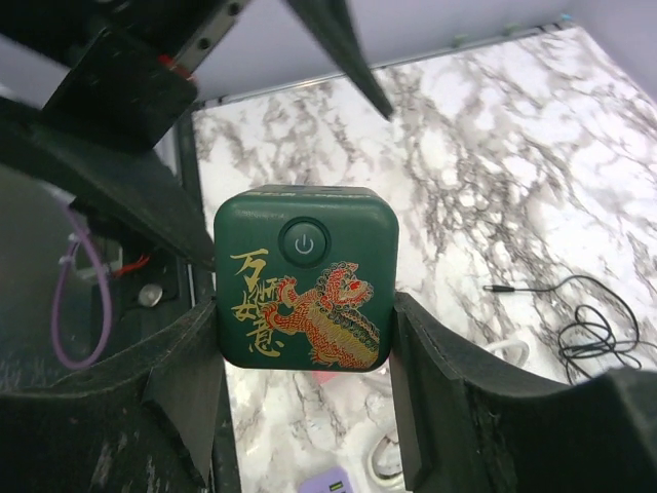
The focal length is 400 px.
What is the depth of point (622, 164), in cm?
57.1
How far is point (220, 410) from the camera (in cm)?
11.7
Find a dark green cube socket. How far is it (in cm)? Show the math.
Location: (306, 256)
Opposite edges: (217, 275), (395, 280)
Size in the image = √((395 - 217)² + (280 - 275)²) = 178 px
Real size ≈ 5.4 cm
Depth = focal length · real size / size in the image = 400 · 5.4 / 178 = 12.1 cm
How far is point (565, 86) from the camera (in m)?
0.650
